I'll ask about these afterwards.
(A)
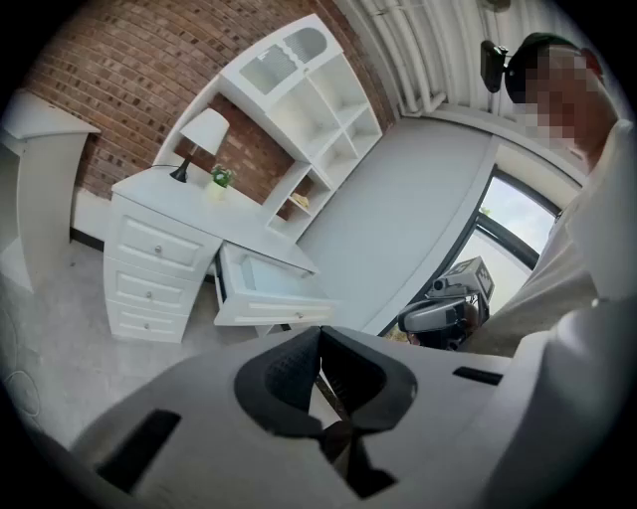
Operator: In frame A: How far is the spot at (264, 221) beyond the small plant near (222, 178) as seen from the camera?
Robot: 30.7 cm
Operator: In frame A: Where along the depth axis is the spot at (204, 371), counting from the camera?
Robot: 4.6 cm
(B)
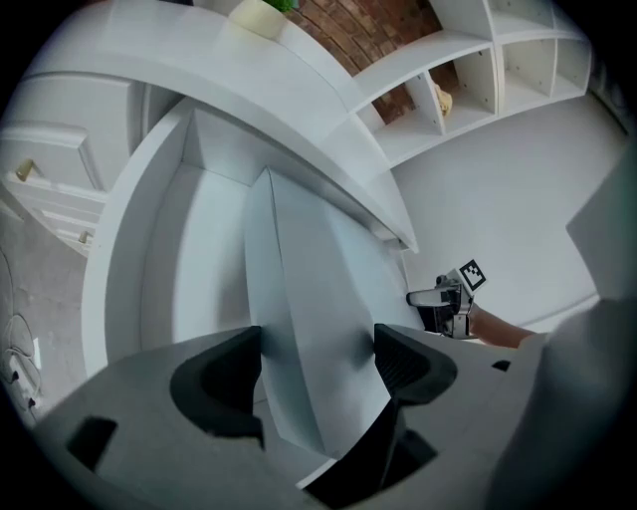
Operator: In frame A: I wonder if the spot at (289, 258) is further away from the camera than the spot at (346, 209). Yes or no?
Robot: No
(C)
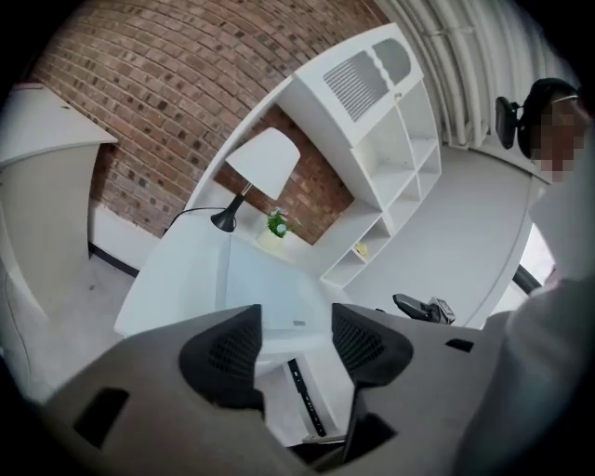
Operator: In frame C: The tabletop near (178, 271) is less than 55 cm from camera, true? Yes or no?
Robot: Yes
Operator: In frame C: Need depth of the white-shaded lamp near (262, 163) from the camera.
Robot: 35.7 cm
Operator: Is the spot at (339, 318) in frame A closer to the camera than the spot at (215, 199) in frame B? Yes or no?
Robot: No
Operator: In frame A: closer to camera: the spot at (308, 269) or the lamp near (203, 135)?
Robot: The lamp near (203, 135)
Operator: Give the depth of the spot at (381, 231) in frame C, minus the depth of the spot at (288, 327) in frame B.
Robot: 83.7 cm
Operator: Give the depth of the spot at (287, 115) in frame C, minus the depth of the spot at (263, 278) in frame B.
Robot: 45.3 cm
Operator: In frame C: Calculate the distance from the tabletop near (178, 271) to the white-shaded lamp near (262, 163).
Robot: 33.5 cm
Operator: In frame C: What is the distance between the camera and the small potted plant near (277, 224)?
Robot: 55.1 cm
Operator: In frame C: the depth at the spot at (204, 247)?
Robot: 33.6 cm
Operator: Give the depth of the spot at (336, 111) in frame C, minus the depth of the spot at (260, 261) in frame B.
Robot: 23.6 cm
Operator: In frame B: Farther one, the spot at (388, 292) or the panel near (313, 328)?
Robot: The spot at (388, 292)
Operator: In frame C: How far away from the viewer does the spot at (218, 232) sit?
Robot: 43.1 cm
